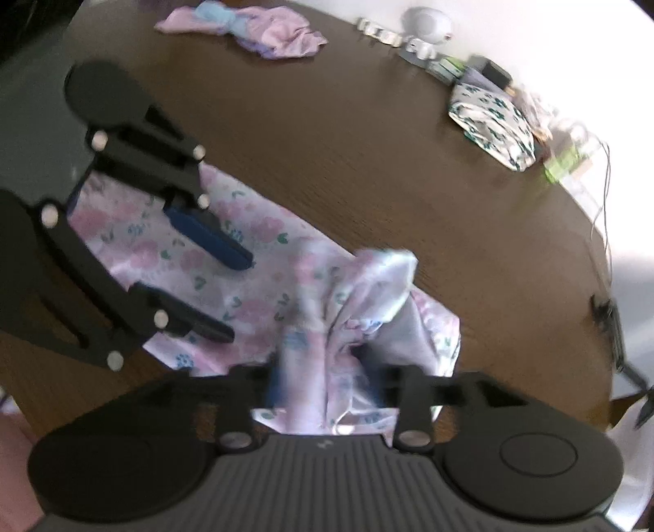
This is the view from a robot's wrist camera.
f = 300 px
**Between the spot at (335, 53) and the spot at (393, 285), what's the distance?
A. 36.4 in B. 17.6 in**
B

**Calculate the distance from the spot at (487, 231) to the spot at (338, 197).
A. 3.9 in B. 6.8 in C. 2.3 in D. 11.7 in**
B

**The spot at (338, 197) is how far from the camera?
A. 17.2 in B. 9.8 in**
B

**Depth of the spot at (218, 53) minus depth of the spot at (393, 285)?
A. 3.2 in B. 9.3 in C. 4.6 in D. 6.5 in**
D

